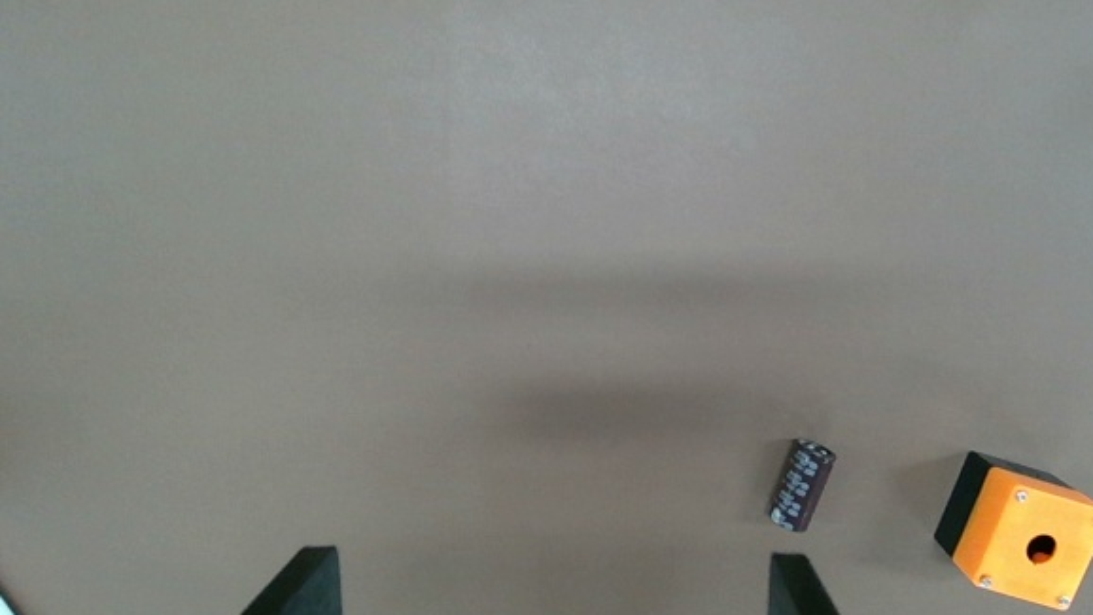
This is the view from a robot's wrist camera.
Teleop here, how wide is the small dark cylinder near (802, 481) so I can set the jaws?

About 1.3 inches, judging by the image.

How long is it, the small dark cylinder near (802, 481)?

Estimated 2.5 inches.

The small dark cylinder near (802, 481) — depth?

The small dark cylinder near (802, 481) sits about 20.6 inches away.

